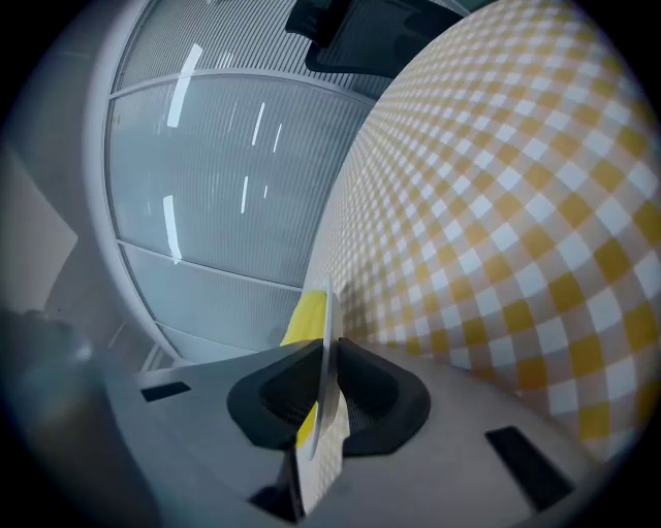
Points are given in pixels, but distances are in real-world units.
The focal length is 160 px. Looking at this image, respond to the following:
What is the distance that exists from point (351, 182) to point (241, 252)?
0.775 metres

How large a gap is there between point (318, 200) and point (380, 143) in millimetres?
550

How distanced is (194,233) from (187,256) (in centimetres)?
20.0

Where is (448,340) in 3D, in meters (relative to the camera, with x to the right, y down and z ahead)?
(0.057, 0.037, 0.061)

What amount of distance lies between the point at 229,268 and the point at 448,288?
1.074 m

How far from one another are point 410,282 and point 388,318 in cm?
3.3

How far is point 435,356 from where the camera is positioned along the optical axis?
0.215ft

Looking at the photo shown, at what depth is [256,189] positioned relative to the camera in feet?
2.160

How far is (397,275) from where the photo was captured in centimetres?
11.5

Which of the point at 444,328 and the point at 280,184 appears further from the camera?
the point at 280,184

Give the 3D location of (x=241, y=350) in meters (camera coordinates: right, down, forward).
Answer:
(-0.998, 0.953, 1.469)

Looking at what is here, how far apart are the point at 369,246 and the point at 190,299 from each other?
58.90 inches

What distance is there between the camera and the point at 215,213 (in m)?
0.696

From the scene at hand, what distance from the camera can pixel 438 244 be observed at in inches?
3.24

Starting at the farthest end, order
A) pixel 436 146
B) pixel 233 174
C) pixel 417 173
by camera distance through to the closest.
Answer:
1. pixel 233 174
2. pixel 417 173
3. pixel 436 146

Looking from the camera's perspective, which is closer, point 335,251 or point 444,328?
point 444,328

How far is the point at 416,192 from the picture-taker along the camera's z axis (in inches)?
4.27

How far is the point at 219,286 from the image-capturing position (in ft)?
3.127

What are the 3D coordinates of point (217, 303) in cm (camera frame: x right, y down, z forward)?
(-88.7, 30.7, 104.6)

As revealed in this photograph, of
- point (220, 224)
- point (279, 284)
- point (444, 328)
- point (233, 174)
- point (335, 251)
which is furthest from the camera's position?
point (279, 284)

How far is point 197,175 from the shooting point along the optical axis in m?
0.574

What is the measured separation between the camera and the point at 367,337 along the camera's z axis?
132 mm

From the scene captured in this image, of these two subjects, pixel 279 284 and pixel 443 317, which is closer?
pixel 443 317
